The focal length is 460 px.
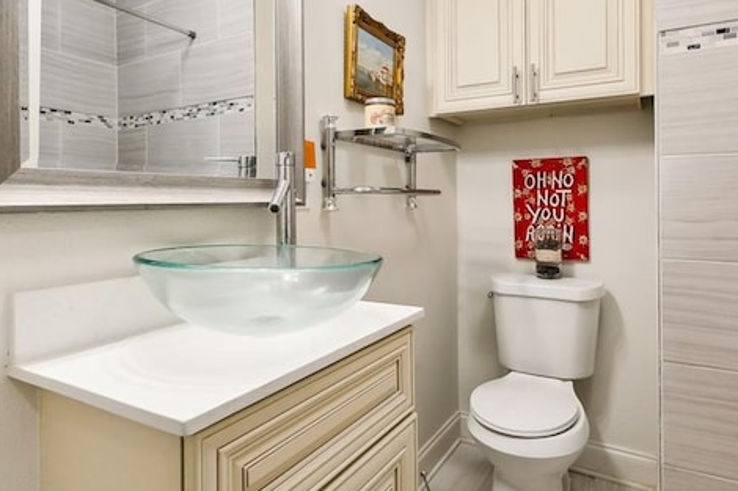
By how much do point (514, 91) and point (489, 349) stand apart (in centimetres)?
109

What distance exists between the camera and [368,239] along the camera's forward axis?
1457 millimetres

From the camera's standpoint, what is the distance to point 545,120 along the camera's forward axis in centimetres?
183

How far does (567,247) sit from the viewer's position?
71.5 inches

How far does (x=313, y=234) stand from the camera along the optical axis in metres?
1.25

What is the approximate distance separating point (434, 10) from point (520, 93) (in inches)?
19.9

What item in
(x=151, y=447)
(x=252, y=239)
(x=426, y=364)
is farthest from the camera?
(x=426, y=364)

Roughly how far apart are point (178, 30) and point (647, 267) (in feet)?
5.58

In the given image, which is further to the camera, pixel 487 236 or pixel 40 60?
pixel 487 236

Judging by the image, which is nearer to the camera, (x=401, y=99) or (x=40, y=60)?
(x=40, y=60)

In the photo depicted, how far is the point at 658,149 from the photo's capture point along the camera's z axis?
47.0 inches

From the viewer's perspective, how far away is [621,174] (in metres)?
1.70

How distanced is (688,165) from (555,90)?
1.84 feet

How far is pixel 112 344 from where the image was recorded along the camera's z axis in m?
0.79

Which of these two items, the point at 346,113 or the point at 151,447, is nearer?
the point at 151,447

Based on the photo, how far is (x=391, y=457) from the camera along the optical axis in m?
0.83

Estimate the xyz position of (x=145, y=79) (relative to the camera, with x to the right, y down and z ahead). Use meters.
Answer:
(-0.41, -0.31, 0.86)

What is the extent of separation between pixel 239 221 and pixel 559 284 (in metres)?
1.18

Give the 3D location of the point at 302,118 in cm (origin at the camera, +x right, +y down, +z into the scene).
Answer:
(-16, -31, 112)

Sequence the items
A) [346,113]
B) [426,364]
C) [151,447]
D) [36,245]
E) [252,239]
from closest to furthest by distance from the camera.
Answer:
[151,447]
[36,245]
[252,239]
[346,113]
[426,364]

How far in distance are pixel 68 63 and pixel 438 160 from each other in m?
1.35

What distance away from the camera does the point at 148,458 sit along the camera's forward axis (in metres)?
0.57

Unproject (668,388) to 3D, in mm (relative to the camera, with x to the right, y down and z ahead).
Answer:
(819, 389, 1223)
